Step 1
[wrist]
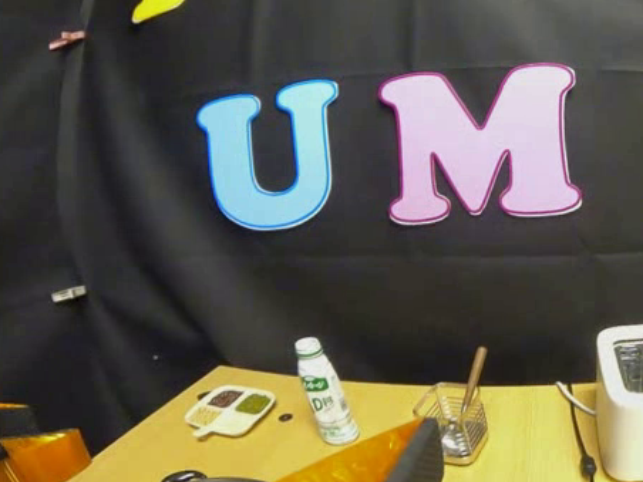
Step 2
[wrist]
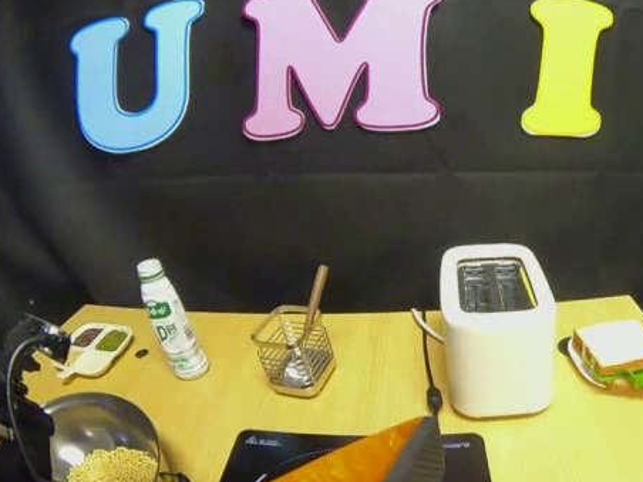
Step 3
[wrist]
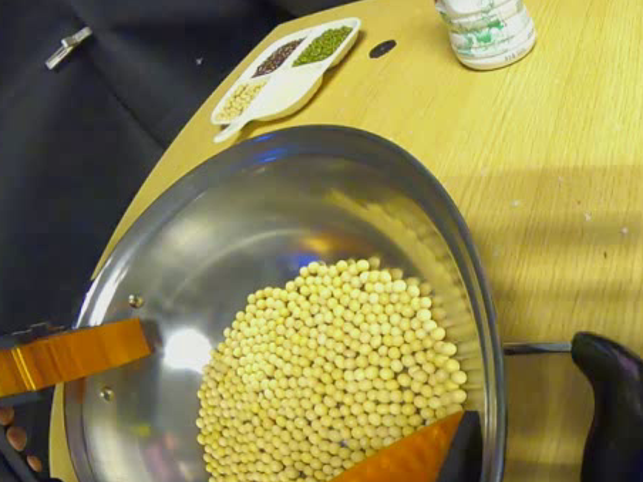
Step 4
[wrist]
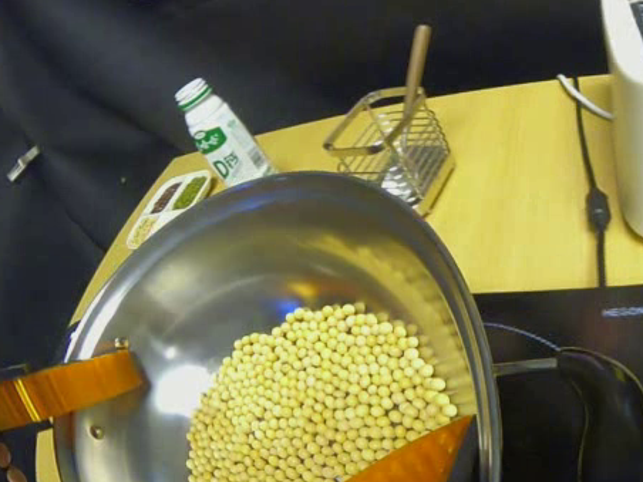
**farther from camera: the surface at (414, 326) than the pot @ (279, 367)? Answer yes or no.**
no

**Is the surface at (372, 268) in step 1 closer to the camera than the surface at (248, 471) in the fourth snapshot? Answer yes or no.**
no

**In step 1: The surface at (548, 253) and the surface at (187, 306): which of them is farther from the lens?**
the surface at (187, 306)

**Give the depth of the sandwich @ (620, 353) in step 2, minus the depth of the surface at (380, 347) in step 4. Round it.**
25 cm

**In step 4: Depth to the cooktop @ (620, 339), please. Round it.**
20 cm

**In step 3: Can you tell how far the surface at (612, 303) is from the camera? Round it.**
16 cm

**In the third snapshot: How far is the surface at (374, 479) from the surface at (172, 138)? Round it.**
86 cm

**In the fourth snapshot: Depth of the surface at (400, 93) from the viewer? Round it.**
43 cm

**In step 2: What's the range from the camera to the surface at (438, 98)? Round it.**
79 cm

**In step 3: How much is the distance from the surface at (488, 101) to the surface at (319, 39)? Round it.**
26 cm

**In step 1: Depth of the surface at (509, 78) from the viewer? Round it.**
76 cm

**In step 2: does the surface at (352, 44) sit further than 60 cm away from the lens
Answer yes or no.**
yes

